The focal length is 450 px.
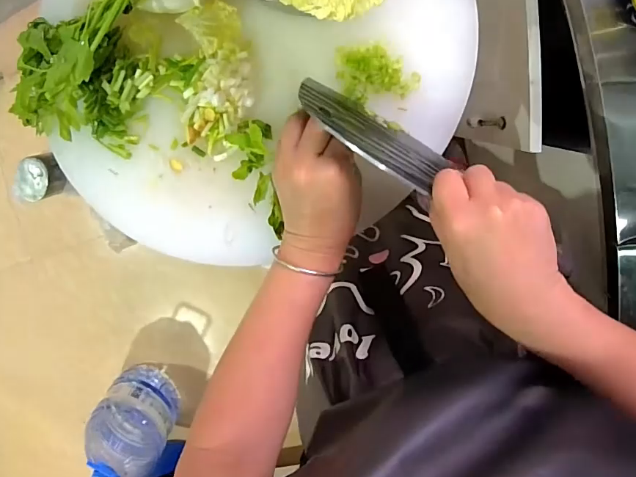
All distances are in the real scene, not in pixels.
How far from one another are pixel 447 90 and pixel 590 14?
0.650ft

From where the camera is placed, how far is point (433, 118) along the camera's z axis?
370mm

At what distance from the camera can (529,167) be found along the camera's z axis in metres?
0.678

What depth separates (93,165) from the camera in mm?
385

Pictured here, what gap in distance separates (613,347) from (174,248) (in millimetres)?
372

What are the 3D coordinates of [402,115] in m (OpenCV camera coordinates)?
(0.070, -0.104, 0.367)

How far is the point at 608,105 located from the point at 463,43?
178 millimetres

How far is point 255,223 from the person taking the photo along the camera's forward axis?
1.308 feet

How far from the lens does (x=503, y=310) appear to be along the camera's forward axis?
0.866ft

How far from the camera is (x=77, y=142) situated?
0.378m

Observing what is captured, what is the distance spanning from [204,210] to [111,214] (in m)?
0.095

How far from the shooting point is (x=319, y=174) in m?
0.313

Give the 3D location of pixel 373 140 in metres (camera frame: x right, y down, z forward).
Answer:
(0.038, -0.069, 0.308)

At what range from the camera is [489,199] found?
10.12 inches

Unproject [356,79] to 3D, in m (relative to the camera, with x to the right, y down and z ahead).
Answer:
(0.030, -0.134, 0.364)

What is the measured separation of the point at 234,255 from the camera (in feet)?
1.346
